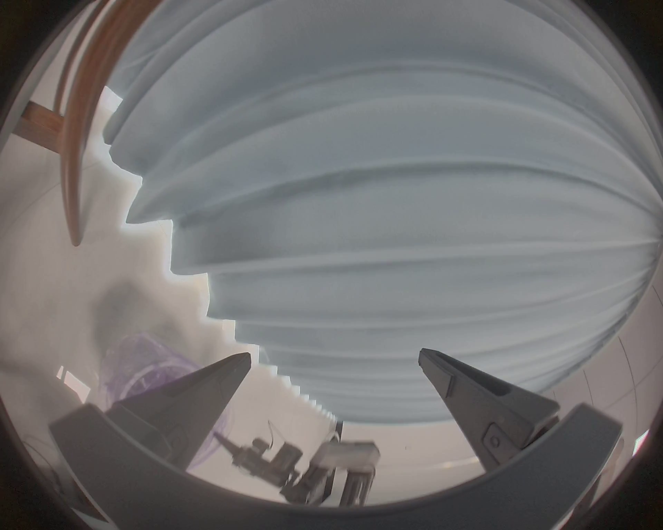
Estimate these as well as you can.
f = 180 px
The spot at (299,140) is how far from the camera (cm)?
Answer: 19.5 cm
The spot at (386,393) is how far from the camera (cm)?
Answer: 86.0 cm
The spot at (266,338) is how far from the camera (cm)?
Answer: 61.0 cm
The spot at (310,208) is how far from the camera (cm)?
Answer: 31.7 cm
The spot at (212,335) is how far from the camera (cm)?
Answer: 59.2 cm
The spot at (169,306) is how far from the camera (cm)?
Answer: 43.5 cm
